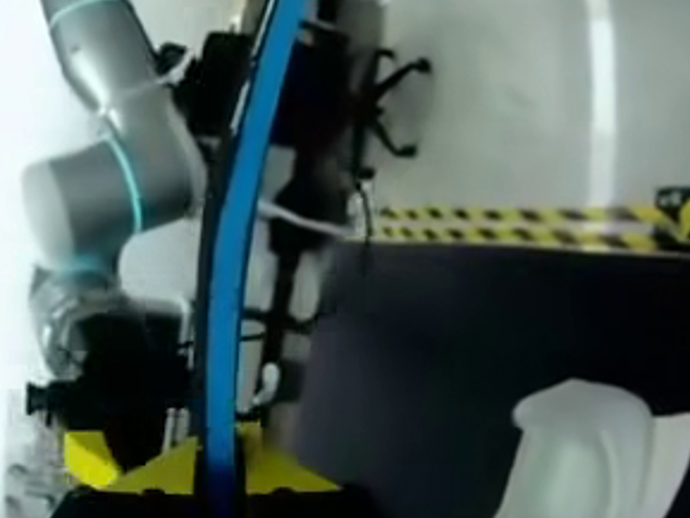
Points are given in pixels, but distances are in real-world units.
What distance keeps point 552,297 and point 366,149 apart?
220.8 centimetres

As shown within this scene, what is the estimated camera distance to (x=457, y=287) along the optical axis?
510 mm

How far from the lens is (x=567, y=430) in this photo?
24.4 cm

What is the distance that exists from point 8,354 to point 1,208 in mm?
913

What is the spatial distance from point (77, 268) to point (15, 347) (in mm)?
2810

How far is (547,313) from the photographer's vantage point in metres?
0.391

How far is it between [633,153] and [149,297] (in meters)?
2.585

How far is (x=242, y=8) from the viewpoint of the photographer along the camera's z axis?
93.15 inches

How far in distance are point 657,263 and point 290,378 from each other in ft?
7.396

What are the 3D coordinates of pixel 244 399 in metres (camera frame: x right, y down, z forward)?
(-0.629, 0.924, 3.160)

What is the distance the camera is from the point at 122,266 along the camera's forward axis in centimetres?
273.9

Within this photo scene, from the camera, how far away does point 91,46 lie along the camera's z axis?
0.411 meters

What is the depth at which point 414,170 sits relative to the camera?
2.106 meters

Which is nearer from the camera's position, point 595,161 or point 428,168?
point 595,161

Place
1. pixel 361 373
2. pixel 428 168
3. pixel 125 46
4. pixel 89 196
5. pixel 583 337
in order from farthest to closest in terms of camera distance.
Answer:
1. pixel 428 168
2. pixel 361 373
3. pixel 125 46
4. pixel 89 196
5. pixel 583 337

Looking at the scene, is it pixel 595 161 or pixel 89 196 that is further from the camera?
pixel 595 161

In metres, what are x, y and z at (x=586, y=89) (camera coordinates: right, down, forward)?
(0.712, -0.461, 1.269)

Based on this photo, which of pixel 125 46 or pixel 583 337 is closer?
pixel 583 337

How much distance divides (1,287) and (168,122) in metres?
2.803

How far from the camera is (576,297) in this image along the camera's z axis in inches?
14.40

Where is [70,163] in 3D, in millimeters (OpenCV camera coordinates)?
(-239, -86, 392)

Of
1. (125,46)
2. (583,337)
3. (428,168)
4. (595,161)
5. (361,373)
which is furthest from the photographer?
(428,168)

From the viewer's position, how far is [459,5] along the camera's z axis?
1.881m
